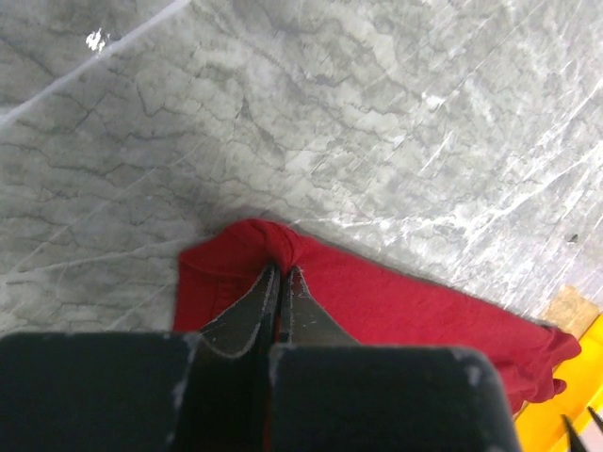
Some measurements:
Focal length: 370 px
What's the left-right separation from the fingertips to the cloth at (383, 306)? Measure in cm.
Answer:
Right by 5.7cm.
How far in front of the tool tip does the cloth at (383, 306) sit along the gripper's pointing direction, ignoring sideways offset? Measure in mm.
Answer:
27mm.
